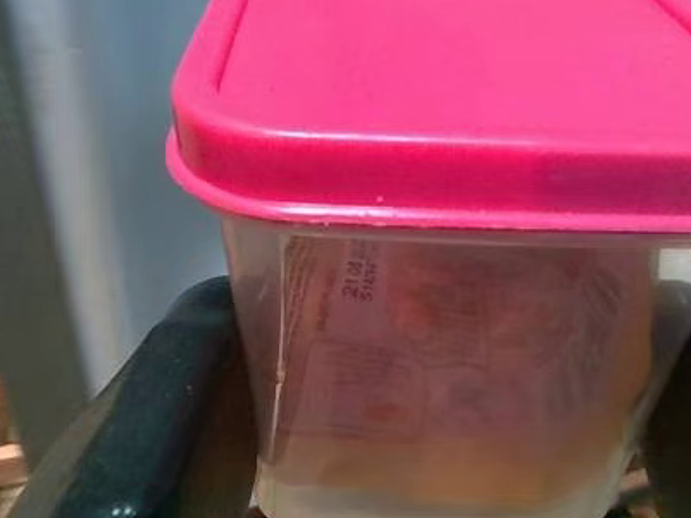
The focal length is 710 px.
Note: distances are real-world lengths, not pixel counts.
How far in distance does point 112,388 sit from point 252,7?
4.8cm

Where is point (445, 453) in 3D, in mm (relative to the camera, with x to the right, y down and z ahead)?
(13, 26, 95)

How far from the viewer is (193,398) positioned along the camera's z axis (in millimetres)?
69

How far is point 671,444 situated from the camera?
86mm

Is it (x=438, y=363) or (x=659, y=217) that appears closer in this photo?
(x=659, y=217)

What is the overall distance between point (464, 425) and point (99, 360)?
0.149 meters

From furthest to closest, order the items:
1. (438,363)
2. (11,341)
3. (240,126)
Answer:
(11,341) > (438,363) > (240,126)

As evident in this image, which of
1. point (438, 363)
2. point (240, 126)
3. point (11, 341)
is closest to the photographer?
point (240, 126)

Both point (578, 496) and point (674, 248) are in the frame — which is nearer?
point (674, 248)

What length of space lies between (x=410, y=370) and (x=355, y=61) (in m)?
0.037

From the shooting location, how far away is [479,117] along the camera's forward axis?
63 mm

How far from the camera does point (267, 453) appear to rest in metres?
0.096

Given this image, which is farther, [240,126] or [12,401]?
[12,401]

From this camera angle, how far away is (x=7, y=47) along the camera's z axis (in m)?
0.152

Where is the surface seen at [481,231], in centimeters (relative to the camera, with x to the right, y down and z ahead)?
(1.2, -0.2, 6.0)

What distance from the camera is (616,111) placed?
0.215 feet

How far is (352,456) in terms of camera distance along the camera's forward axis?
0.096 metres

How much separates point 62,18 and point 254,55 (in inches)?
4.16

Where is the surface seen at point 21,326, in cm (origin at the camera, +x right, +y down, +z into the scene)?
(-8.6, 1.8, 19.3)

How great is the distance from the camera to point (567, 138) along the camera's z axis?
2.31 inches

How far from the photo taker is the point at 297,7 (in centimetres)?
8.8

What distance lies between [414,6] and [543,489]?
0.225 feet

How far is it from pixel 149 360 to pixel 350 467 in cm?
3.7
